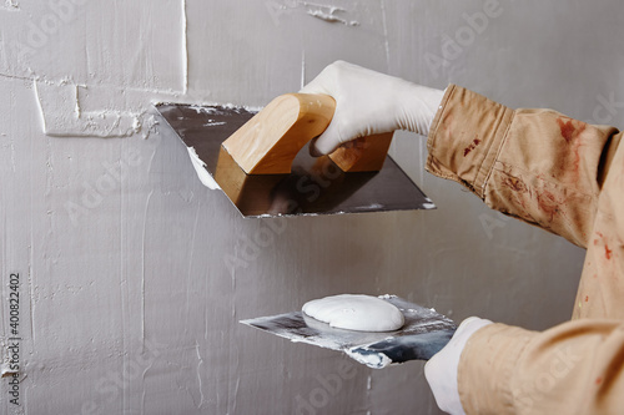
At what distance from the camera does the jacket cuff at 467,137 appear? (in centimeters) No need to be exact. 77 cm.
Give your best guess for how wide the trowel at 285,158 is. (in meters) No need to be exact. 0.12 m.
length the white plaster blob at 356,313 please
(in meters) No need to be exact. 0.09 m.
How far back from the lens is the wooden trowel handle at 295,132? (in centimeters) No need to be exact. 73 cm.
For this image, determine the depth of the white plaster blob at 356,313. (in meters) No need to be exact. 0.75 m.
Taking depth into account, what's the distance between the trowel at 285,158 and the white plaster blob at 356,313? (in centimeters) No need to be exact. 16 cm.
